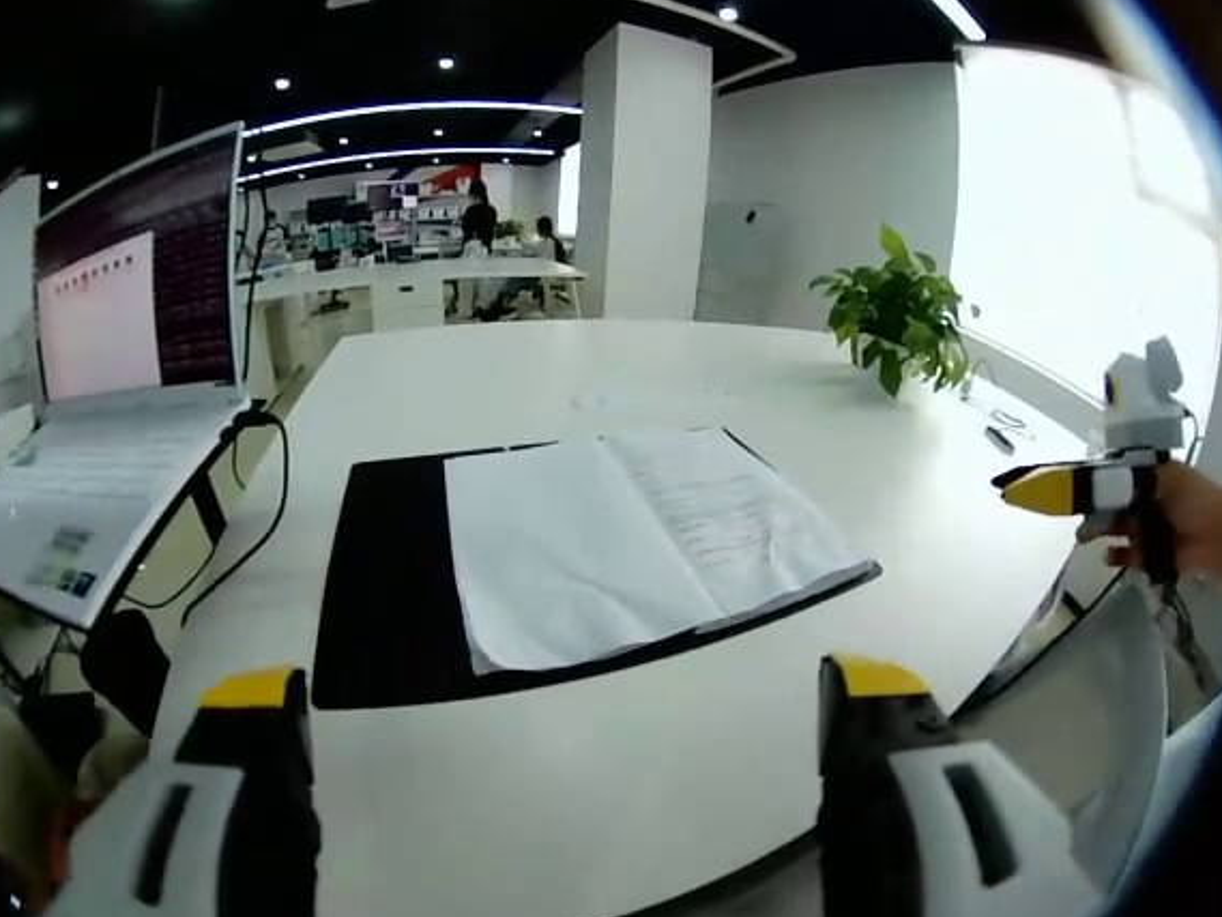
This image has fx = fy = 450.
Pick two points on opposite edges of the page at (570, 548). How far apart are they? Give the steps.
Actual size ≈ 18.4 cm
Opposite edges: (456, 572), (665, 530)
Size in the image = √((665 − 456)² + (572 − 530)²) = 213 px
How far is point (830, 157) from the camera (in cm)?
216.2
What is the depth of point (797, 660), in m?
0.278
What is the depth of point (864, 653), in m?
0.275
